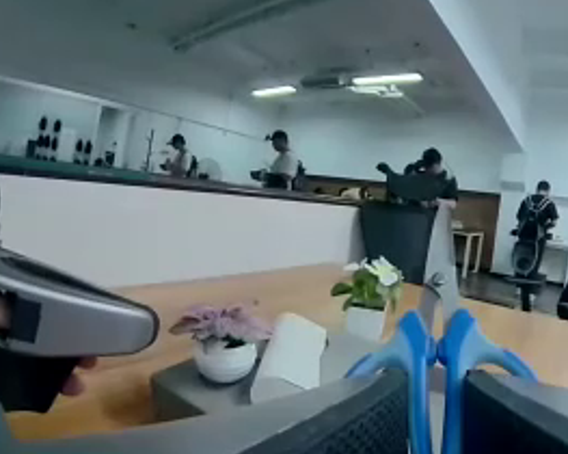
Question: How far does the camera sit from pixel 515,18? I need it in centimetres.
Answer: 265.8 centimetres

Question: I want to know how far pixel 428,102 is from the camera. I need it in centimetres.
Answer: 497.0 centimetres

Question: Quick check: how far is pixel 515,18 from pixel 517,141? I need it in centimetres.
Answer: 167.7 centimetres

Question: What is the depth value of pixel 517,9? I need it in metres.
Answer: 2.576 metres

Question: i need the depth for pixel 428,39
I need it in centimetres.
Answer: 183.3 centimetres

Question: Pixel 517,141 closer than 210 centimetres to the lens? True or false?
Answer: False

